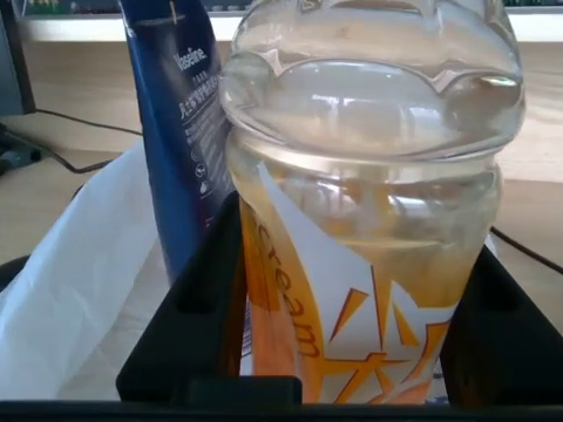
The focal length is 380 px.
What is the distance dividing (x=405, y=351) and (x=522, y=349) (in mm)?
23

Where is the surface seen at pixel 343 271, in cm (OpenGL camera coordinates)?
(1.2, -1.2, -7.4)

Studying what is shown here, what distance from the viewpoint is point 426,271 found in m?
0.07

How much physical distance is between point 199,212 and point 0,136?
527 mm

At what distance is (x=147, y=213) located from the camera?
254 mm

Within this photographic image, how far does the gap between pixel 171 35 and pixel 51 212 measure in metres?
0.36

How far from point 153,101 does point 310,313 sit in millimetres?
86

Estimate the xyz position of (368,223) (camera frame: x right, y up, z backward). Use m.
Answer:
(0.016, -0.002, -0.072)

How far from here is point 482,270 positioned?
0.09 m

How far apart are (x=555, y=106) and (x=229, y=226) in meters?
0.42

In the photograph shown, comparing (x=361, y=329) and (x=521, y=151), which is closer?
(x=361, y=329)

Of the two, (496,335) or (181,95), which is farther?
(181,95)

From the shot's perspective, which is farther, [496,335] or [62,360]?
[62,360]

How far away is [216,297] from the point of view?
8.4 centimetres

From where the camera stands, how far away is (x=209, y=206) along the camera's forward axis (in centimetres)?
15.6

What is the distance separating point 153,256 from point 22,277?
0.336 ft

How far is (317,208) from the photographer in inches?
2.88

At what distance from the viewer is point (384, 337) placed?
0.08 m

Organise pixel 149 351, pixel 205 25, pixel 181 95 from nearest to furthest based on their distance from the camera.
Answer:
1. pixel 149 351
2. pixel 181 95
3. pixel 205 25

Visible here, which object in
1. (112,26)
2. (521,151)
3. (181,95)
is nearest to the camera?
(181,95)

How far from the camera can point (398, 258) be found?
72mm

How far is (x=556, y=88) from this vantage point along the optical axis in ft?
1.23

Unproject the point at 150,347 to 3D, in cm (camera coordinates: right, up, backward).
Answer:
(-2.3, -2.4, -7.1)
